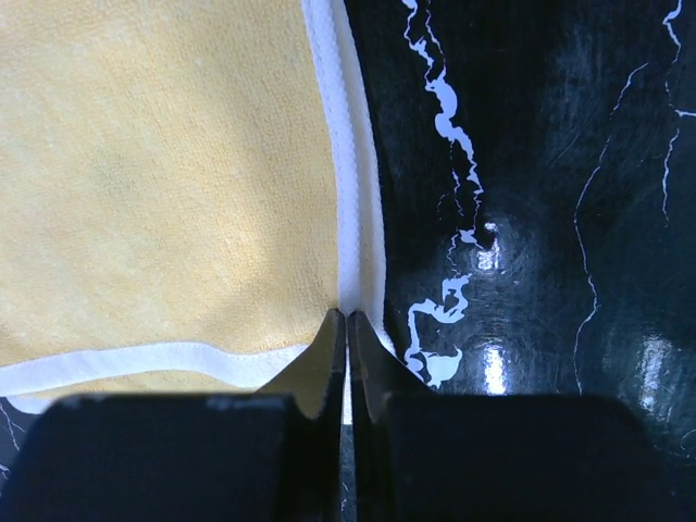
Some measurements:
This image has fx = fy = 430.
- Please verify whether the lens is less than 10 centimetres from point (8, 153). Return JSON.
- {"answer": false}
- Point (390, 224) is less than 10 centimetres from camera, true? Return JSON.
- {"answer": false}
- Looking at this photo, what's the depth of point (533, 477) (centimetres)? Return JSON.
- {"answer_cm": 3.0}
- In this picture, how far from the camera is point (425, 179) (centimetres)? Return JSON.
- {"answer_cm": 13.4}
